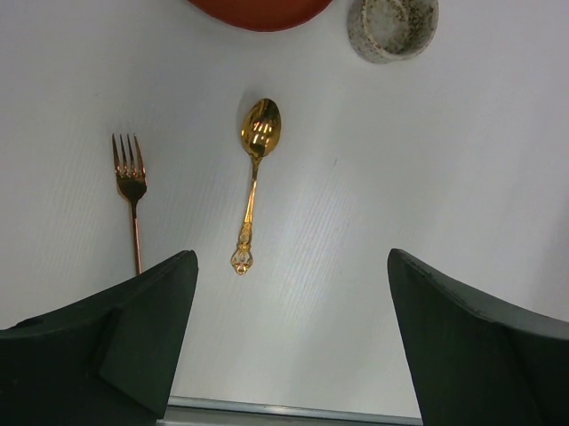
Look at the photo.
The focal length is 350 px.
Compared to the surface at column 142, row 287, how much farther from the lens is the surface at column 499, row 192 (m)? Digits only.
Answer:
0.299
From where this photo was taken, how far away is the surface at column 4, row 326 (m)? Digits only.
Answer:
0.293
Where along the depth axis is the surface at column 384, row 409, counting from the camera (m)? Digits only.
Answer:
0.427
I need to know: is the surface at column 127, row 70 over 0.7 m from the camera?
Answer:
no
How much distance separates the camera from the surface at column 145, row 285 (m)? Digits only.
Answer:
0.101
How far away does the surface at column 304, row 356 sit from the point where this was shot (m)? Digits only.
Answer:
0.378
